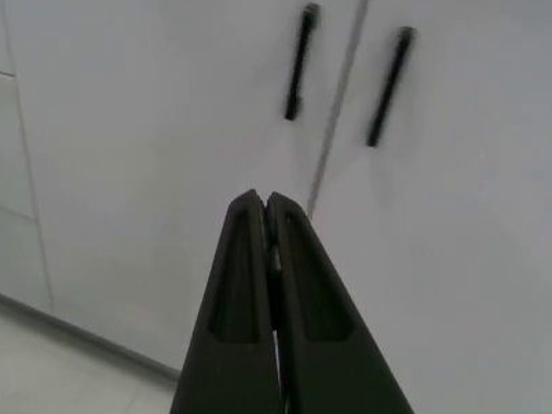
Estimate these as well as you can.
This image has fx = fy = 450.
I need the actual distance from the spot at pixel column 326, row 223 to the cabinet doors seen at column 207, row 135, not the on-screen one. Around 16 cm.
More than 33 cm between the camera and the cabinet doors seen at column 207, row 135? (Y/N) Y.
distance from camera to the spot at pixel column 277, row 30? Around 42 cm.
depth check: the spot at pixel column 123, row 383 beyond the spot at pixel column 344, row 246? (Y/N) Y.
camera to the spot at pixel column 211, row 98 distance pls Around 47 cm.
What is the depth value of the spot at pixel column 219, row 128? Around 49 cm.
